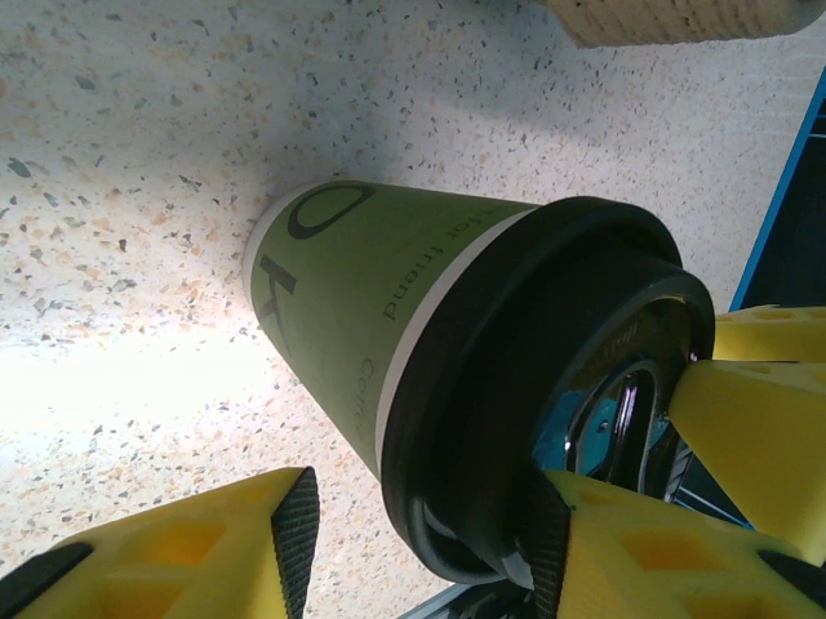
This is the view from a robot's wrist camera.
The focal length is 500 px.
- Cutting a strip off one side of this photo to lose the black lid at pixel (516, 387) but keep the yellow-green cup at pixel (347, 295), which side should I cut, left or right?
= right
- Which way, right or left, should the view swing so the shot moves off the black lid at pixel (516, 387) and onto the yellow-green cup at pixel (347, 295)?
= left
